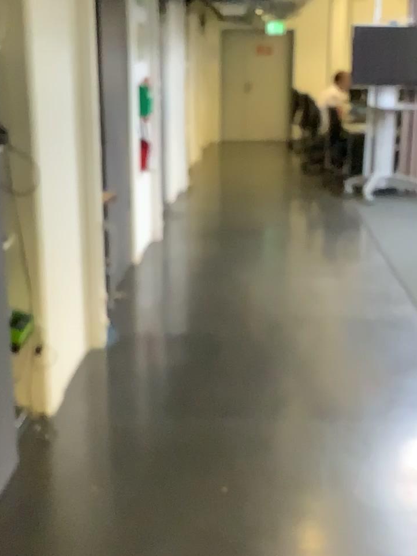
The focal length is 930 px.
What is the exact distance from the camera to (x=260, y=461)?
3777 mm

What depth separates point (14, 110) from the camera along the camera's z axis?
12.9 feet

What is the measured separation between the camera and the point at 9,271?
4.01 meters

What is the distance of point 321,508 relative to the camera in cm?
336

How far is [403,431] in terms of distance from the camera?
4.06 m

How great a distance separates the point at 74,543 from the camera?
10.2ft

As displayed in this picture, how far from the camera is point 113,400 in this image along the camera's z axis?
4446mm

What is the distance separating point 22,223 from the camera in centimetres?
406

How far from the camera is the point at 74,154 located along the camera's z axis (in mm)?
4478
